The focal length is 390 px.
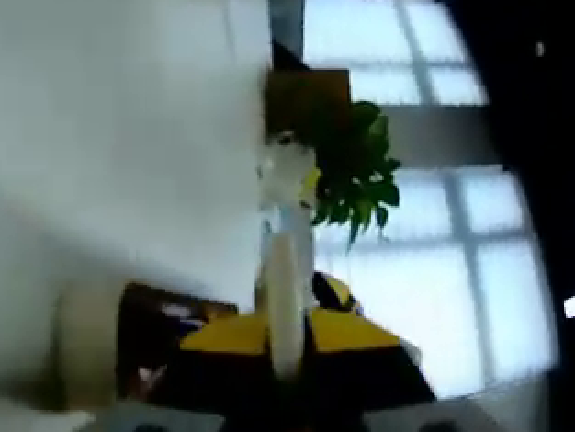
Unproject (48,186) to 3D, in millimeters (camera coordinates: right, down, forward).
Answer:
(-74, -6, 104)

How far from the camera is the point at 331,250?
2706mm

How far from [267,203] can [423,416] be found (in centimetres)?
83.4

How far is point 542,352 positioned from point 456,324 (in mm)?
811

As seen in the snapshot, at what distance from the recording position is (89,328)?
0.107 m

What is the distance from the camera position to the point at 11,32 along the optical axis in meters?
0.077

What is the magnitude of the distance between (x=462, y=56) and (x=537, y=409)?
331.7cm

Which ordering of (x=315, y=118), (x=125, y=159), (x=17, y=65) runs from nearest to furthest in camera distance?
1. (x=17, y=65)
2. (x=125, y=159)
3. (x=315, y=118)

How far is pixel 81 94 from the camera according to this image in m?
0.121

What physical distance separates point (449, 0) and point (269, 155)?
163.87 inches

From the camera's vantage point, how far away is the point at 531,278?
8.358 ft

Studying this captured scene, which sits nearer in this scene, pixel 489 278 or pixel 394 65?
pixel 489 278

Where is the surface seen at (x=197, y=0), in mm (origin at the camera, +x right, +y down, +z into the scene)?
(-75, -172, 273)

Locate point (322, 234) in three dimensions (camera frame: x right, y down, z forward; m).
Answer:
(0.247, 0.133, 2.754)

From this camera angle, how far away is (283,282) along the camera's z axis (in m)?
0.098

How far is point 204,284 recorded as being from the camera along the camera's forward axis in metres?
0.325

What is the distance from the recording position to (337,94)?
1047 mm

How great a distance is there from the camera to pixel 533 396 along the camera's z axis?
2.233 meters

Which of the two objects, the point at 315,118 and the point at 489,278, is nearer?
the point at 315,118

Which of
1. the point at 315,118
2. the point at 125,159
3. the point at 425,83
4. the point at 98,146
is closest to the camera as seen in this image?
the point at 98,146

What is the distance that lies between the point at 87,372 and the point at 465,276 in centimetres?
286.5

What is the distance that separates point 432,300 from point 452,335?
0.986 ft

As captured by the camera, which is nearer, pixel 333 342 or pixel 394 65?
pixel 333 342
